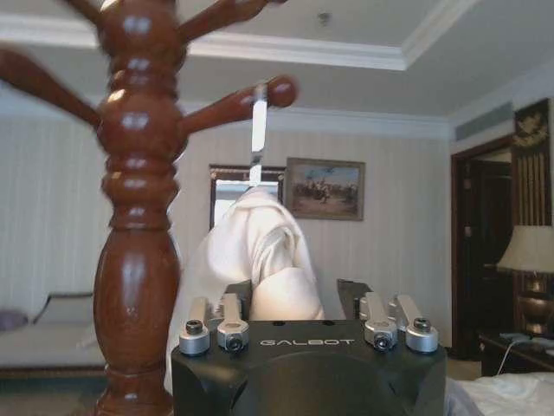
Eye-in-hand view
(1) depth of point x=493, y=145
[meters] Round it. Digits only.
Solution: 2.9
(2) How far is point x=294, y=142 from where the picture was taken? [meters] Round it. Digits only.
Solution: 3.4
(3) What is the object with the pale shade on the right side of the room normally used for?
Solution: It is used to light up the room.
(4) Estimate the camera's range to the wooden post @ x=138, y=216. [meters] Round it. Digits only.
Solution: 0.3
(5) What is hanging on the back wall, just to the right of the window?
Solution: A framed painting
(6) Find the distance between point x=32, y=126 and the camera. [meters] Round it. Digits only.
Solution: 3.1
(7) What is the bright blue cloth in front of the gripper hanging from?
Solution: The cloth is white, not blue.
